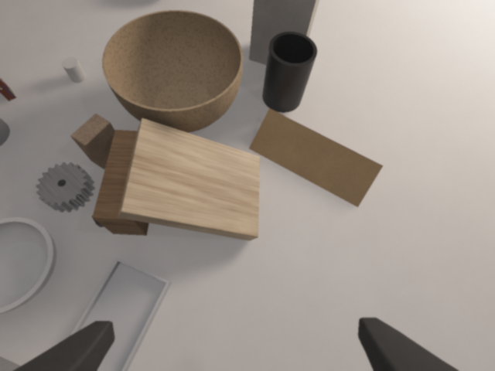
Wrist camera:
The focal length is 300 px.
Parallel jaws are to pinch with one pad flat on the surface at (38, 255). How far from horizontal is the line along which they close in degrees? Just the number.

90

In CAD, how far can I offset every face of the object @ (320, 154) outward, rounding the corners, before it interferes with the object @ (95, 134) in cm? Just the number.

15.1

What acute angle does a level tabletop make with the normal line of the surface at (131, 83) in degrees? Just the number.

30

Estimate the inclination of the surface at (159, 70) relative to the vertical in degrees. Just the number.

40

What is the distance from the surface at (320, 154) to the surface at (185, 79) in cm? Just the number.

21.3

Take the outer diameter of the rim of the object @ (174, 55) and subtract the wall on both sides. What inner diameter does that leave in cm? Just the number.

14.6

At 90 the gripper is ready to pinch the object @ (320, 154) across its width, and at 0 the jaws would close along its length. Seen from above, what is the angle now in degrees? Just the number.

31

